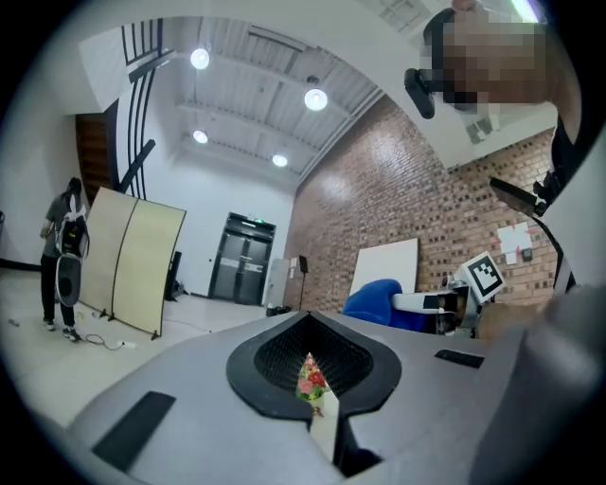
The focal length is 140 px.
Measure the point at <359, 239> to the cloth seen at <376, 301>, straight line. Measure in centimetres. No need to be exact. 222 centimetres
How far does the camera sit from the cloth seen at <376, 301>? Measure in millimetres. 189 millimetres
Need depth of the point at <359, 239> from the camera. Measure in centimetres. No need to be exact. 227 centimetres
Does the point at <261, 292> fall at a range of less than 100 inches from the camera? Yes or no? no
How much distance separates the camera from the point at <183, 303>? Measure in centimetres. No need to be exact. 283 centimetres
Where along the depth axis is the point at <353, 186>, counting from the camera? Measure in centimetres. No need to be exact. 274 centimetres
